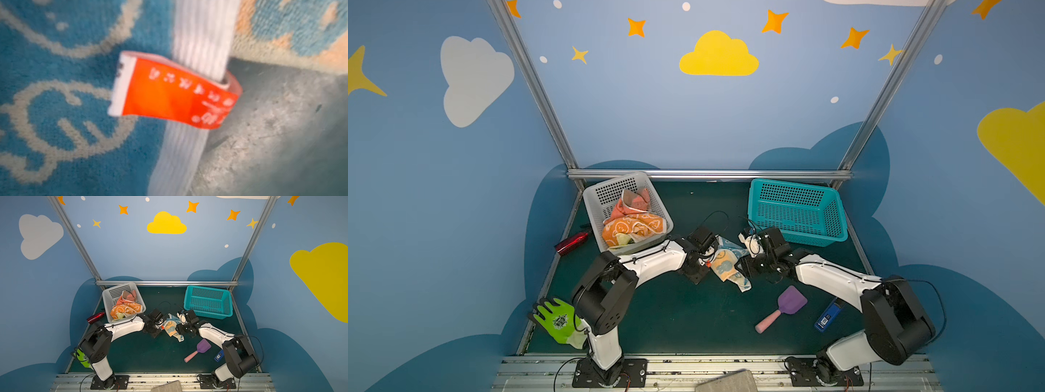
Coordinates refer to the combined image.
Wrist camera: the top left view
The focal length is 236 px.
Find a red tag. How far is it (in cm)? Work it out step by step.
Location: (172, 94)
Edge pixels: (171, 121), (181, 65)
Span in the image = √((181 − 171)² + (121 − 65)²) = 57 px
Real span ≈ 1.9 cm
Distance = focal length × real span ÷ span in the image = 236 × 1.9 ÷ 57 = 7.9 cm
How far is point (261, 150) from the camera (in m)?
0.114
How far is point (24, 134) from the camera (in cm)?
10.4
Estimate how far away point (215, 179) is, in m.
0.118
